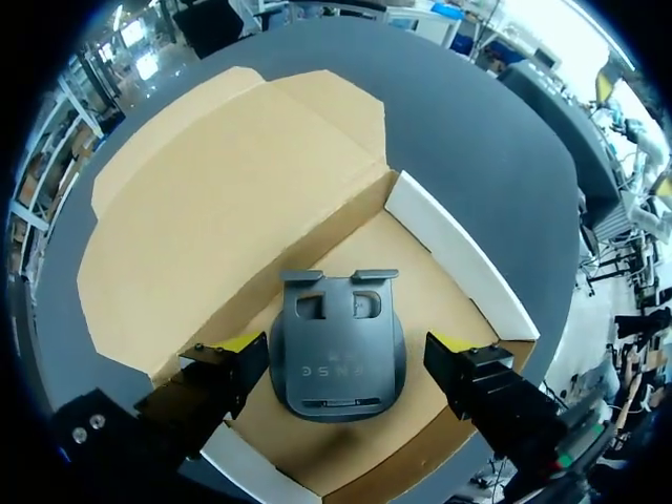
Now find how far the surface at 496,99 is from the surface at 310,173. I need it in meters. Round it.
0.38 m

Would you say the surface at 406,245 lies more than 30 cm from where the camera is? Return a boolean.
False

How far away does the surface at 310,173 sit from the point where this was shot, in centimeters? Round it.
12 cm

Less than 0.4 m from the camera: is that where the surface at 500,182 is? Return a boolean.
True

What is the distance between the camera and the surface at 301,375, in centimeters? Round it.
11 cm

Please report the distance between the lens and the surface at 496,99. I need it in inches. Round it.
9 in

